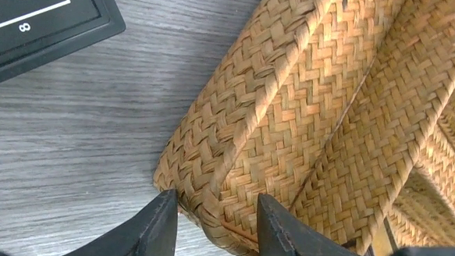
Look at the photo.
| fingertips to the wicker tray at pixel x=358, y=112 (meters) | 0.12 |
